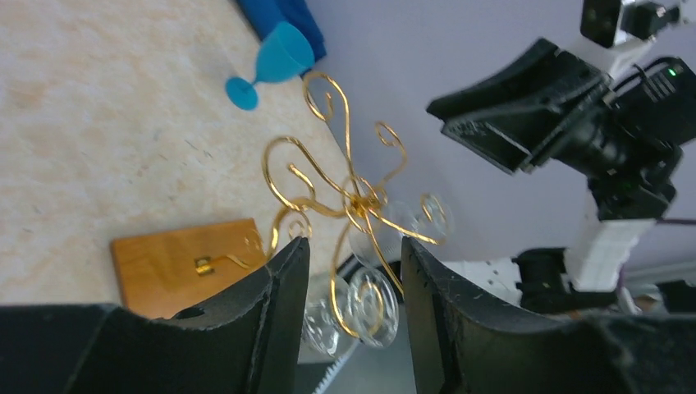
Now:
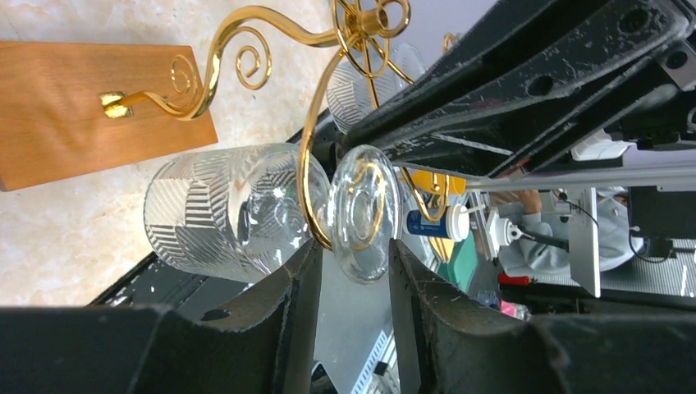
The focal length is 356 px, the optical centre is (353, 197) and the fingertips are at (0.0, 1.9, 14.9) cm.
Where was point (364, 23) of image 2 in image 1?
[362, 204]
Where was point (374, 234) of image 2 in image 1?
[381, 320]
